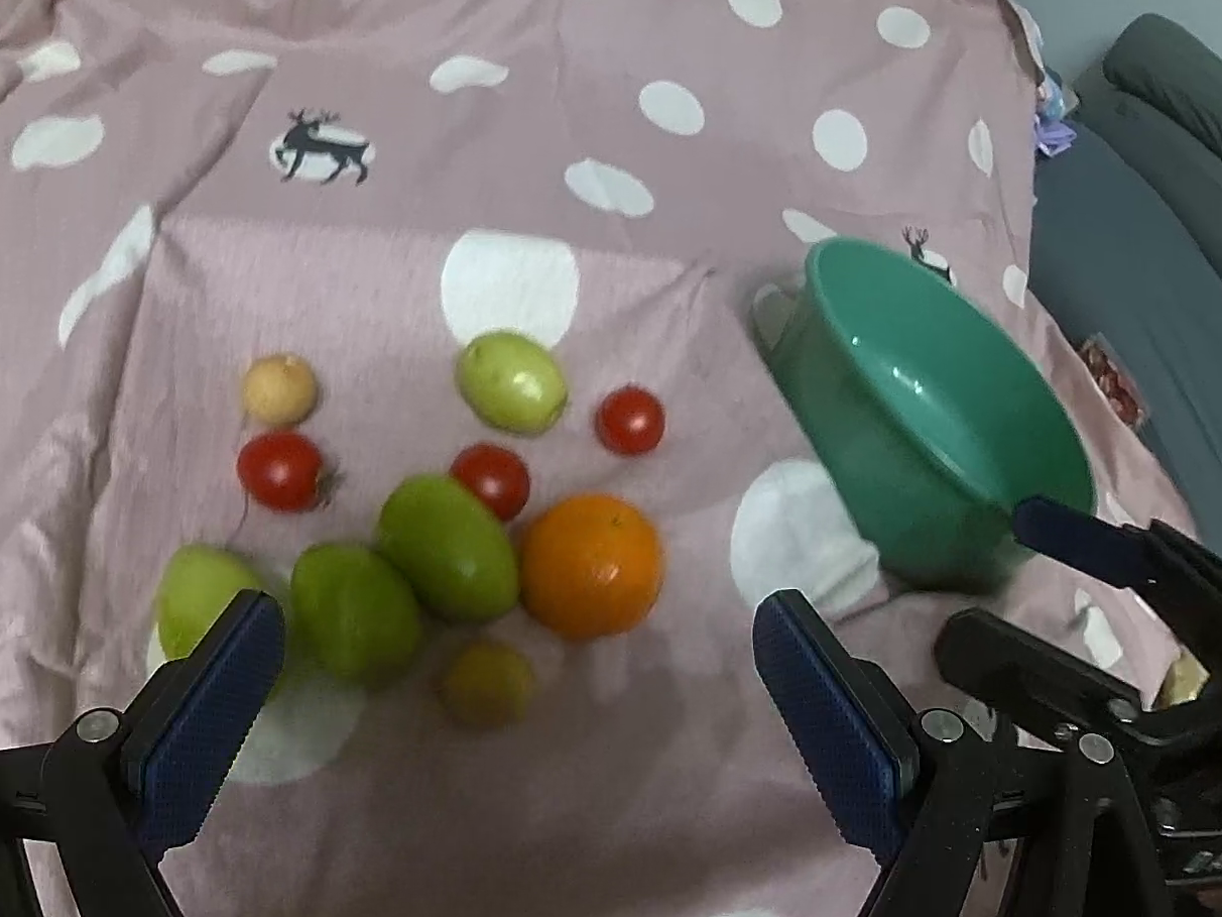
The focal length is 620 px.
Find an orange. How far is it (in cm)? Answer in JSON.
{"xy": [591, 558], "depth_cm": 17.4}
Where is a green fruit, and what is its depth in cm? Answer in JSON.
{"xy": [440, 535], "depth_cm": 17.5}
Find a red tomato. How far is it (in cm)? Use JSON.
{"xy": [496, 476], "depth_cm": 20.3}
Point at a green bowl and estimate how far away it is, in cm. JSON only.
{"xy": [910, 466], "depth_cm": 20.1}
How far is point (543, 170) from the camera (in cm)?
40.4
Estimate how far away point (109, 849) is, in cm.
4.3
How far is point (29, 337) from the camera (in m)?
0.203
